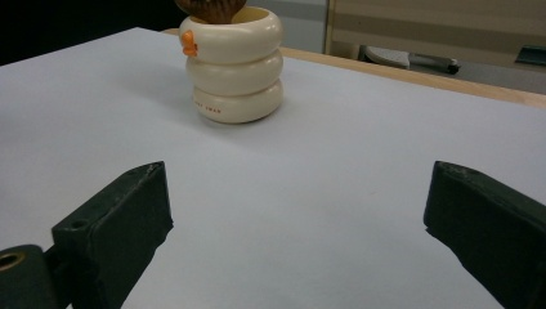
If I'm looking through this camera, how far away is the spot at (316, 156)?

10.1 inches

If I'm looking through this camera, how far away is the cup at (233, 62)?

10.1 inches

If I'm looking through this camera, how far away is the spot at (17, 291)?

1.9 inches

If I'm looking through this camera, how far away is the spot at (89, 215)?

2.4 inches

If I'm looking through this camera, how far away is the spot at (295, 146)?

10.6 inches

